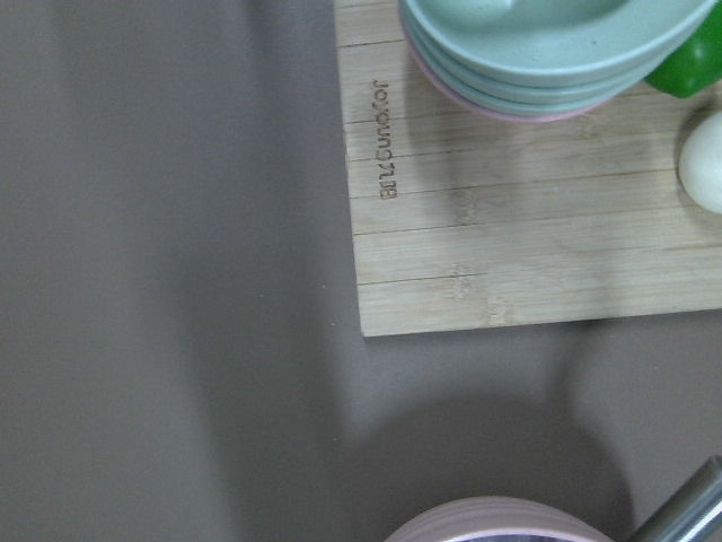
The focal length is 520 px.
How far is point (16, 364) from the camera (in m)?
0.36
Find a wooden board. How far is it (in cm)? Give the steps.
Pixel: (500, 223)
Endpoints: (348, 168), (680, 144)
Size in the image = √((680 − 348)² + (168 − 144)²) = 333 px
Physical size ≈ 19.6 cm
Depth = focal length × physical size / size in the image = 520 × 19.6 / 333 = 30.6 cm
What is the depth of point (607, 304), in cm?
31.6
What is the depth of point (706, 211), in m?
0.31
